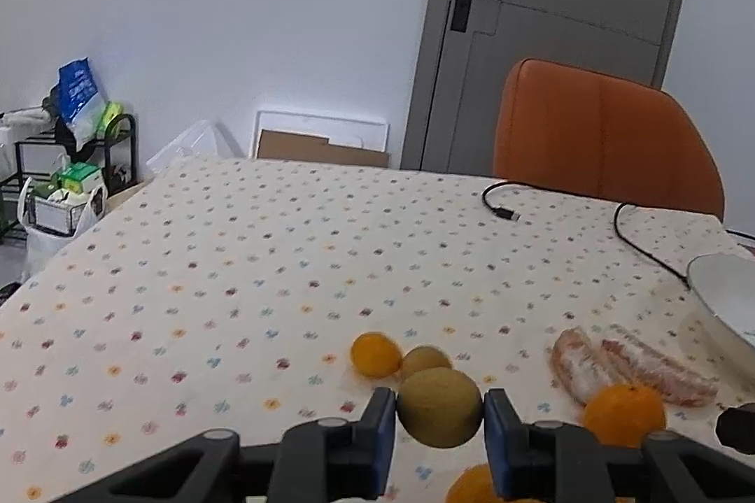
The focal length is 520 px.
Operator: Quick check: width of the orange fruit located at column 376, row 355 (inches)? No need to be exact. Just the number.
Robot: 1
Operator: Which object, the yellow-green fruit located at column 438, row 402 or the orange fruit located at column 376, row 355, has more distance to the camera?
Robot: orange fruit
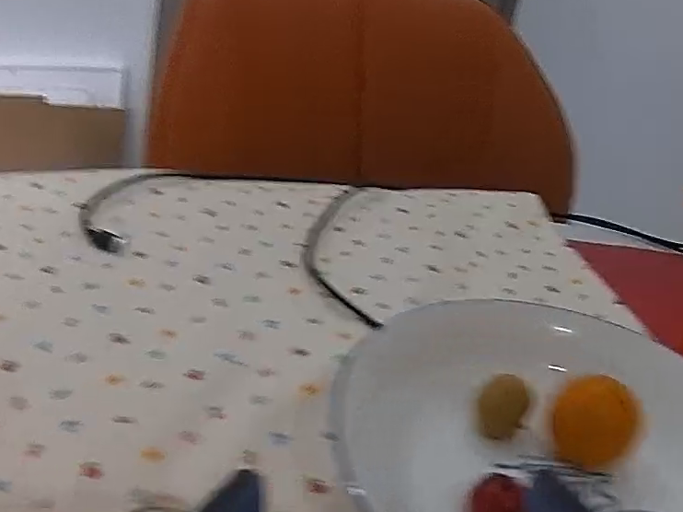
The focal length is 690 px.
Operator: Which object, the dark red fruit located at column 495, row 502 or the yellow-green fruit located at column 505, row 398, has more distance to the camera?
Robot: yellow-green fruit
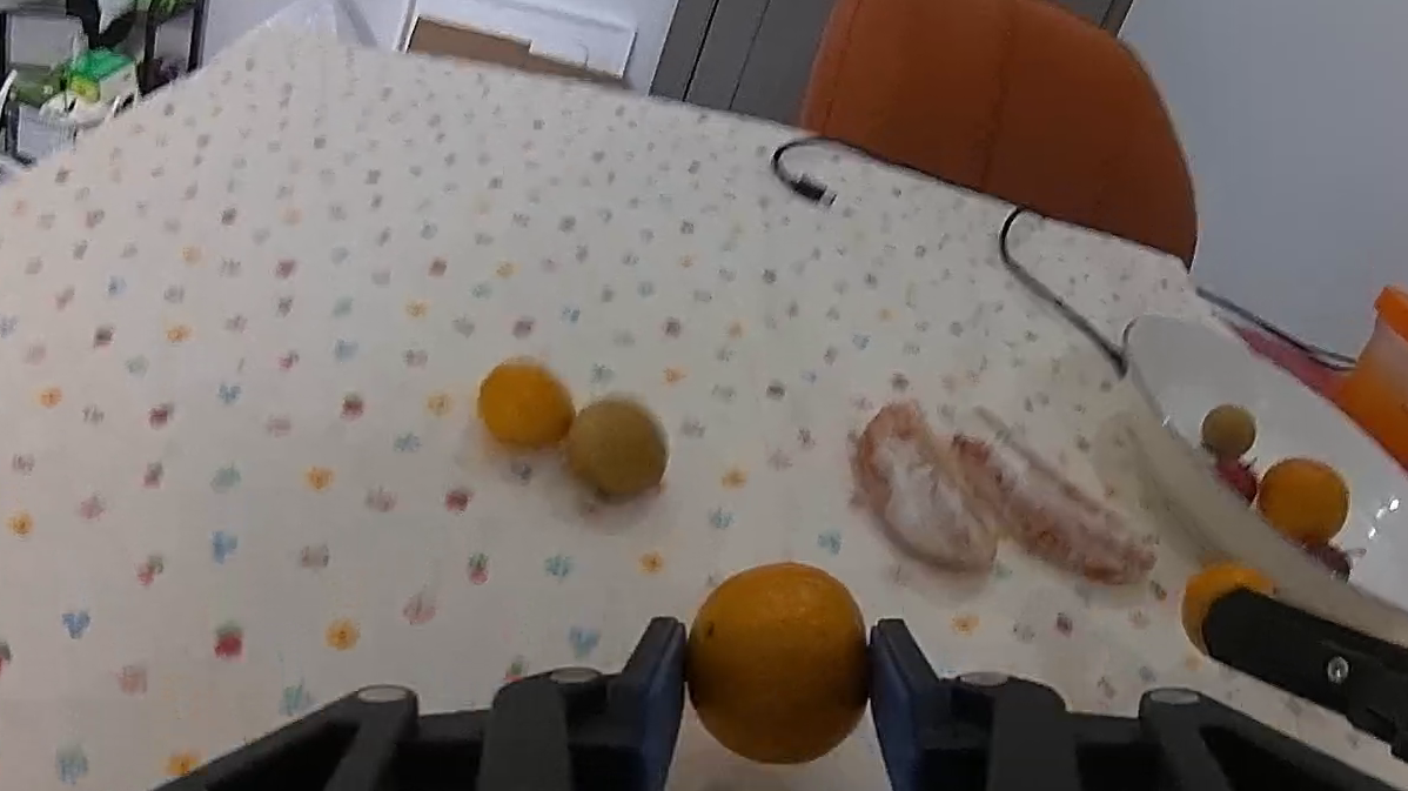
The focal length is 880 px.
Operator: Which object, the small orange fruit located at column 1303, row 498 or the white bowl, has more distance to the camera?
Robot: white bowl
